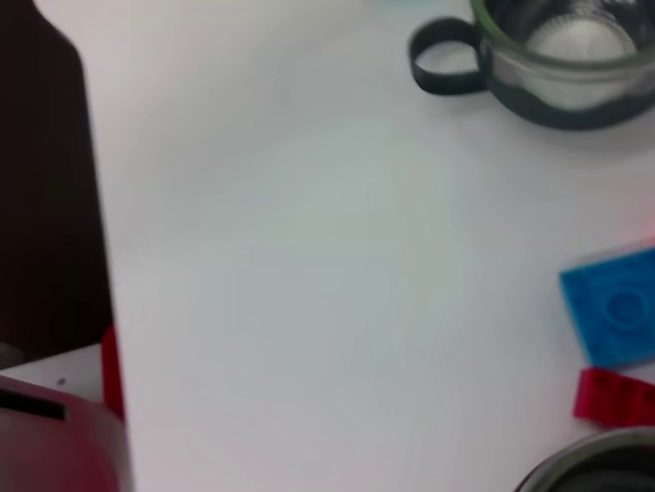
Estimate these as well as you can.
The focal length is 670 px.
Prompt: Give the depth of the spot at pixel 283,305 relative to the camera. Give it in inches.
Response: 10.0in

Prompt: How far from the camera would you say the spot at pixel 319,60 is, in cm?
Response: 28.7cm

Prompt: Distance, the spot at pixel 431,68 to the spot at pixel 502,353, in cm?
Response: 11.8cm

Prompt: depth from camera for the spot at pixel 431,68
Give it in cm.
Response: 27.2cm

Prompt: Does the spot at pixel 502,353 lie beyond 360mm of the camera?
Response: no

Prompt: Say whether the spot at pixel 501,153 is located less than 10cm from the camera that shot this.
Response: no

